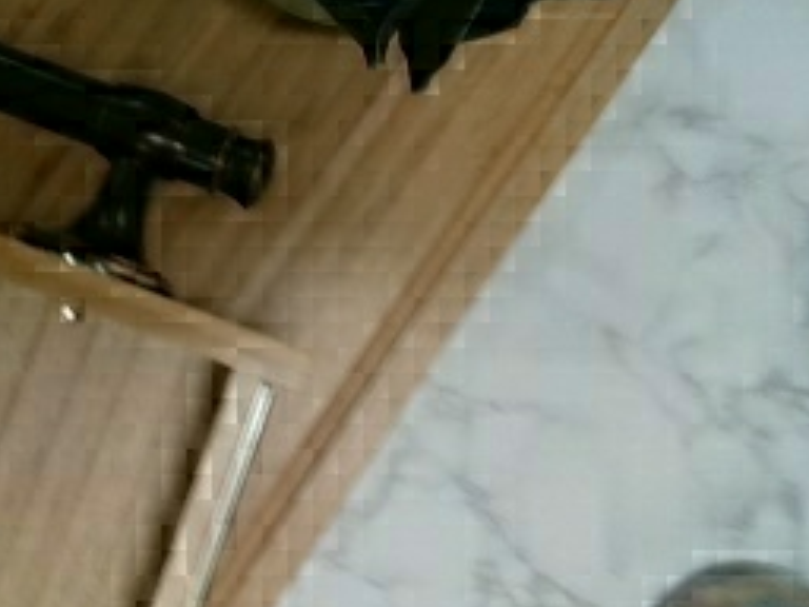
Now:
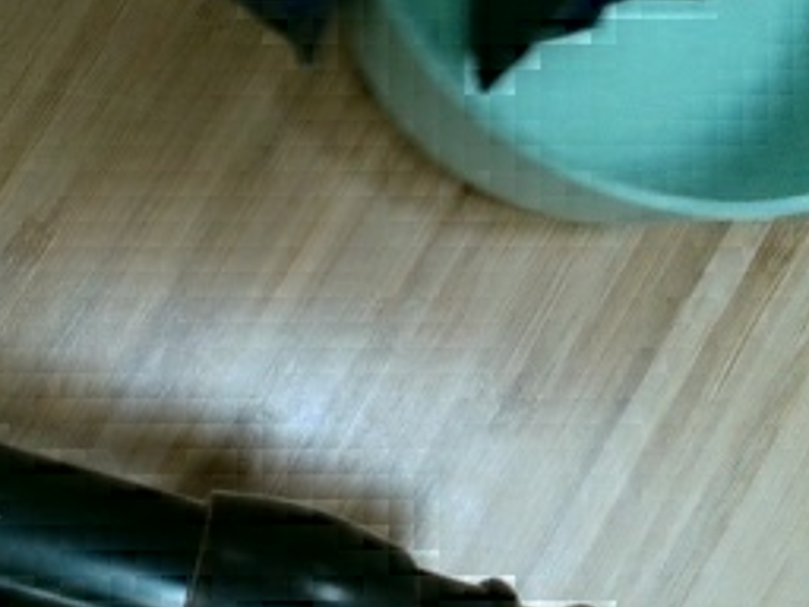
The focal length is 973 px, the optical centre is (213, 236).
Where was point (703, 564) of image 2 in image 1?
[386, 208]
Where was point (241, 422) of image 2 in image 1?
hidden
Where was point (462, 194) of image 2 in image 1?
[281, 17]
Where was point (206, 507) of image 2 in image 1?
[118, 87]
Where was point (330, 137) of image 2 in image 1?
out of view
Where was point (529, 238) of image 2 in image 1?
[313, 41]
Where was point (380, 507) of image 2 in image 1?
hidden
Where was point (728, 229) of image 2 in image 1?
hidden
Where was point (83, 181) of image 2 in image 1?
out of view
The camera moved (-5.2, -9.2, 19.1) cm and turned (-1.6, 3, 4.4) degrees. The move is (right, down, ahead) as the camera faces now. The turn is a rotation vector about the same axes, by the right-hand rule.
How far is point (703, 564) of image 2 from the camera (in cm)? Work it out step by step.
Match in image 1: (386, 208)
Lens distortion: small
Without the rotation = (386, 208) rotated by (1.6, -3, -4.4) degrees = (330, 170)
Parallax in y = 170 - 564 = -394 px
Pixels from centre = 170 - 236 = -66 px
Depth = (focal length × move down - pixels from centre × move ahead) / parallax = (973 × (-9.2) - (-66) × 19.1) / (-394) = (-8951.6 - (-1260.6)) / (-394) = -7691 / (-394) = 19.5 cm
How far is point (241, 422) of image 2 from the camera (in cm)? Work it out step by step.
Match in image 1: hidden, so can't triangulate
Estimated depth ≈ 19.7 cm
